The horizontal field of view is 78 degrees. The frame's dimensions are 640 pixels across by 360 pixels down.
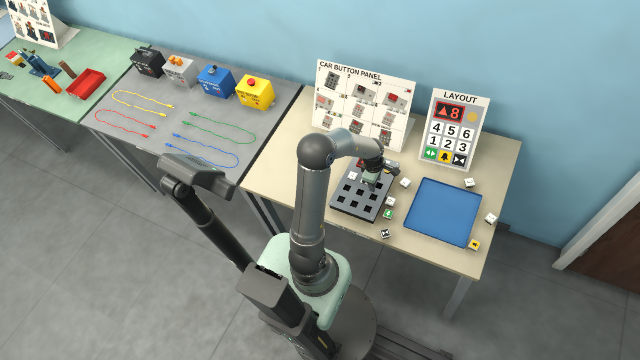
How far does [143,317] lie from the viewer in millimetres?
2275

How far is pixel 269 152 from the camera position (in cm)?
174.8

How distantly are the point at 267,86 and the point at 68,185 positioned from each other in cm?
197.8

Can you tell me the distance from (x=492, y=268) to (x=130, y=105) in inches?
82.76

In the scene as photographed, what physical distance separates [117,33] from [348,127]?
168.4 cm

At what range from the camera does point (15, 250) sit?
2.66 m

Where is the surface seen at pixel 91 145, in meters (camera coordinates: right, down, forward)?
(-1.779, -0.269, 3.066)

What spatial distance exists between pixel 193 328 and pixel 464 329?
57.18 inches

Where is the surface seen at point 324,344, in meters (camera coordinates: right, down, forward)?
(0.017, 0.634, 1.518)

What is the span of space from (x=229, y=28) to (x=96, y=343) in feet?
6.19

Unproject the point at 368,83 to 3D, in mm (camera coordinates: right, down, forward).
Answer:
(193, -385, 1570)

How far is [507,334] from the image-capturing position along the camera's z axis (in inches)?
76.65

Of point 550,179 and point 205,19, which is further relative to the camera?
point 205,19

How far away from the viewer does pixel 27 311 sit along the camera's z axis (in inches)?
94.73

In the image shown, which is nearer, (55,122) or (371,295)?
(371,295)

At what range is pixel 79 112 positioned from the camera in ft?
6.82

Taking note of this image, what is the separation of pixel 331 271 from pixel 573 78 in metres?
1.01

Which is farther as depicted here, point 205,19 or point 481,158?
point 205,19

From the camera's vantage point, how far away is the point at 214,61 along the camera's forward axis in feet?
6.99

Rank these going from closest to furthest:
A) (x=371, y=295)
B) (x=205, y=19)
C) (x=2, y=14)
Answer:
1. (x=205, y=19)
2. (x=371, y=295)
3. (x=2, y=14)

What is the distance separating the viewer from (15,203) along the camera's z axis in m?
2.87

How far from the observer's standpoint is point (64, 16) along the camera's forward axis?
8.382 feet

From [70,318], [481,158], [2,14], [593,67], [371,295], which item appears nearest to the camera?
[593,67]
